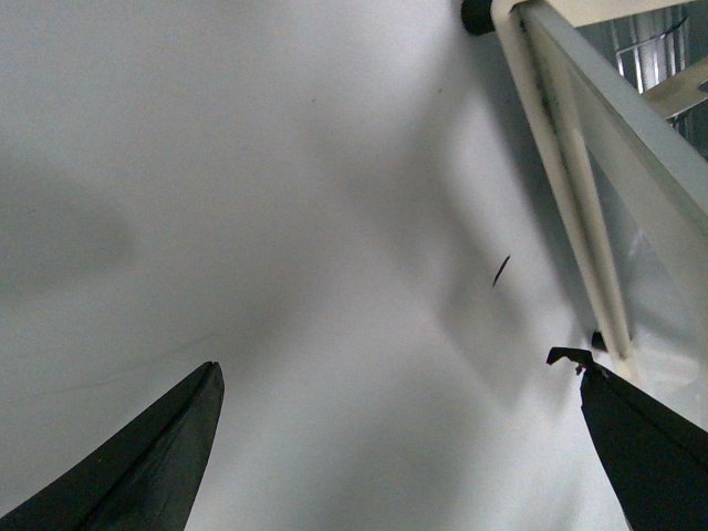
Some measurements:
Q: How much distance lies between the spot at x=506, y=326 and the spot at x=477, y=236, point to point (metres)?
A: The straight-line distance between the spot at x=506, y=326 and the spot at x=477, y=236 is 0.068m.
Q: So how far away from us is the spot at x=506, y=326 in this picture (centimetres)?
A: From where the picture was taken, the spot at x=506, y=326 is about 25.8cm away.
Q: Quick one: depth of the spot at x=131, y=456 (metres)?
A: In this image, the depth of the spot at x=131, y=456 is roughly 0.070m.
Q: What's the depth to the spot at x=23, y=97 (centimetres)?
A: Along the camera's viewing axis, the spot at x=23, y=97 is 9.1cm out.
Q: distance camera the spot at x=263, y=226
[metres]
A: Measured from the camera, the spot at x=263, y=226 is 0.135m away.
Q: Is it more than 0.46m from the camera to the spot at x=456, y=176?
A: no
